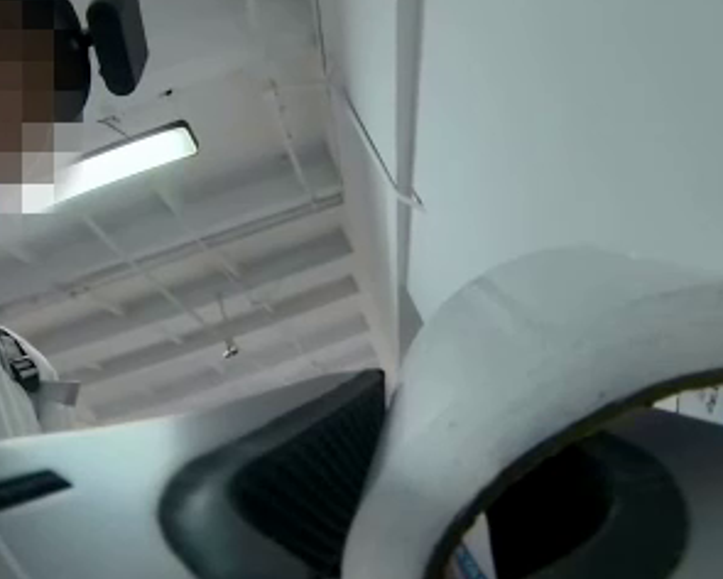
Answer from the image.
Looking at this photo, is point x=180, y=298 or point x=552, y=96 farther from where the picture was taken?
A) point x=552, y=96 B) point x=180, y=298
B
